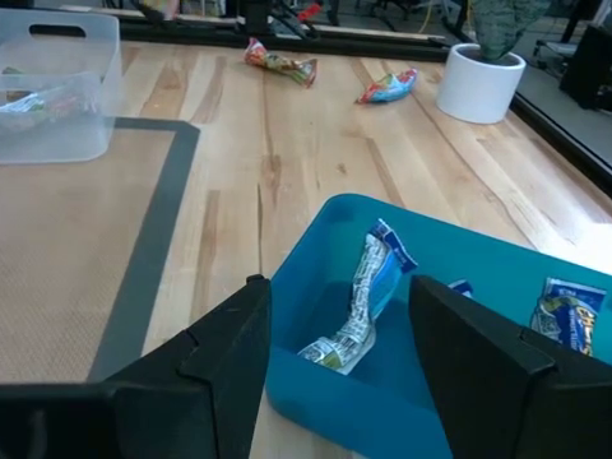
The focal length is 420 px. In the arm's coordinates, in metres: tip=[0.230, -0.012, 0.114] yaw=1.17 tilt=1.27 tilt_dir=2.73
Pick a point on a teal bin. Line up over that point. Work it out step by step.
Teal bin: at (409, 416)
Spot straight below the gripper: below the image
Offset right in the image ≈ 0.034 m
Offset up in the image ≈ 0.009 m
Image right, in the arm's axes = (cos(yaw), sin(yaw)) = (cos(1.17), sin(1.17)) = (0.390, 0.921)
Image up, in the arm's axes = (-sin(yaw), cos(yaw)) = (-0.921, 0.390)
Move = offset right * image right + offset up * image up = 0.034 * (0.390, 0.921) + 0.009 * (-0.921, 0.390) = (0.005, 0.035) m
Target = tip + move = (0.230, -0.012) + (0.005, 0.035) = (0.235, 0.023) m
Distance to move = sqrt(0.005^2 + 0.035^2) = 0.035 m
Already lined up (within 0.02 m)? 0.035 >= 0.02, so no
